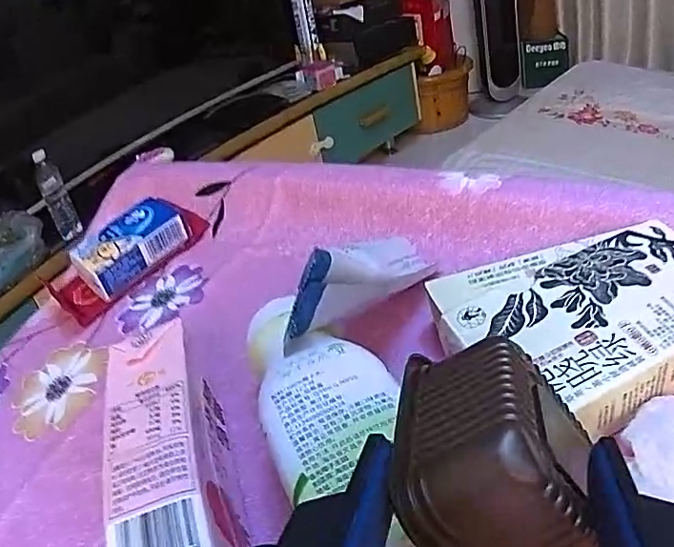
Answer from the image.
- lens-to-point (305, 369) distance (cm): 20.5
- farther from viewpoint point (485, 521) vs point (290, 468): point (290, 468)
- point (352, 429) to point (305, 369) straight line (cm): 3.8
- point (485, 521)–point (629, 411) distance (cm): 12.4
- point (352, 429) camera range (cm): 17.2
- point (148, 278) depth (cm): 39.0
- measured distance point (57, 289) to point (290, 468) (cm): 30.8
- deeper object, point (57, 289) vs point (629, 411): point (57, 289)
